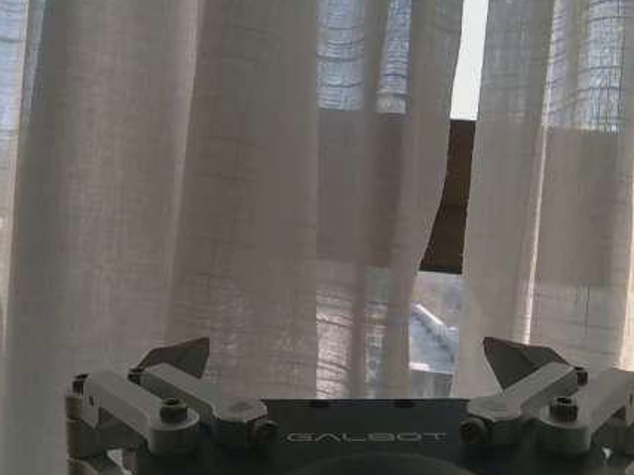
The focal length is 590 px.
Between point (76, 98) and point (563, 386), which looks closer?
point (563, 386)

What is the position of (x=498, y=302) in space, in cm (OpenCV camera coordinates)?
(14.7, 5.2, 47.8)

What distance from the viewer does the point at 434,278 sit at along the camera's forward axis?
517mm

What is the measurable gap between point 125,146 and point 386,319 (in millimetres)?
285

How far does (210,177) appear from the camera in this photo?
436 millimetres

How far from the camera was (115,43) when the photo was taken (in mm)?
529

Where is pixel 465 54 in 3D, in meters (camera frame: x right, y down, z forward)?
(0.133, -0.165, 0.517)

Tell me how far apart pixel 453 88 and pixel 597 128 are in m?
0.113

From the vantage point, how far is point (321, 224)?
479mm

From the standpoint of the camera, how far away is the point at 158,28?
21.29 inches

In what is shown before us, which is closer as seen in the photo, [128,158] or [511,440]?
[511,440]

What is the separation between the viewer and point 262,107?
44.4 cm

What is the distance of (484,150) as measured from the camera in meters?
0.502

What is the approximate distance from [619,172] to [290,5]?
280mm

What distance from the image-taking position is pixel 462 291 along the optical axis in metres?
0.503

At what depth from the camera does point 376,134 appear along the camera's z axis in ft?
1.491

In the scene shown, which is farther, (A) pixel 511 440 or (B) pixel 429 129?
(B) pixel 429 129

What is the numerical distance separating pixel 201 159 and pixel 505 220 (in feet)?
0.823

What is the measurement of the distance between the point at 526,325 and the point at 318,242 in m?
0.176

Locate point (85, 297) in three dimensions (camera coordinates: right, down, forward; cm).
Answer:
(-20.4, 5.3, 51.7)

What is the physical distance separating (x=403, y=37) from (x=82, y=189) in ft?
1.002
